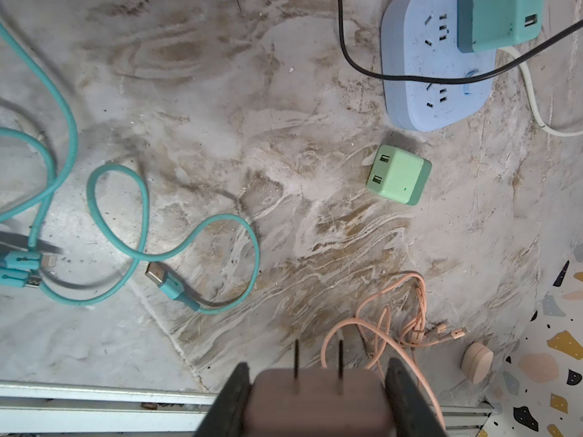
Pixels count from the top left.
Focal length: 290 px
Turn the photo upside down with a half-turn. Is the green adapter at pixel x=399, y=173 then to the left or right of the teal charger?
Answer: right
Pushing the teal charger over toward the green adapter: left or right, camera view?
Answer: left
